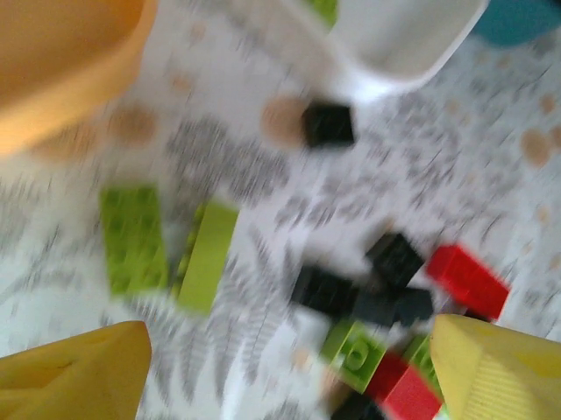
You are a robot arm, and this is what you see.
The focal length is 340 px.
If I pad the canvas so the orange plastic tub located at (71, 52) ends up centred, which side needs no padding, left or right?
a. left
b. right
Answer: b
Should the camera swing left or right to bring the orange plastic tub located at (71, 52) toward the centre of the view?
a. right
b. left
Answer: b
